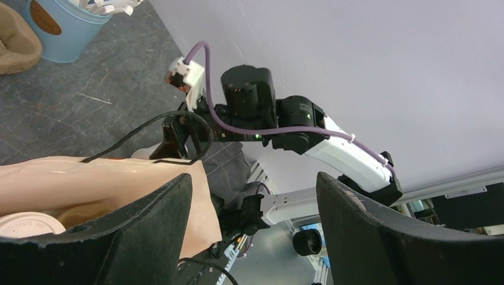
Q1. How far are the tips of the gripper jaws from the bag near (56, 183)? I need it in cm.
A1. Approximately 25.6 centimetres.

